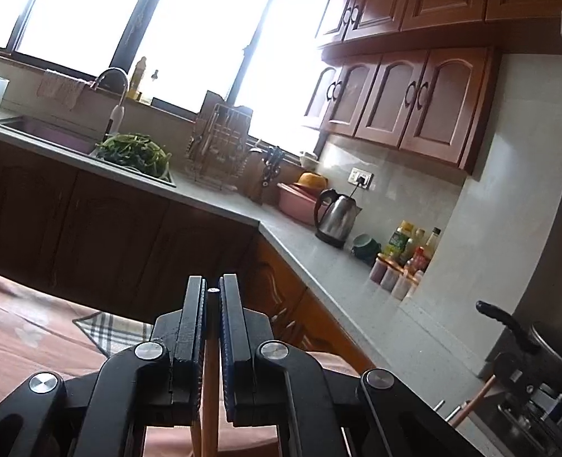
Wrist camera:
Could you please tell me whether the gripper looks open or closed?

Closed, or nearly closed

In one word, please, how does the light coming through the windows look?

Bright

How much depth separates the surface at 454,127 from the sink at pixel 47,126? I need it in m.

0.29

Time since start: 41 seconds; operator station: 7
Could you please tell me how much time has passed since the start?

41 seconds

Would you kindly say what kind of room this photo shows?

A kitchen

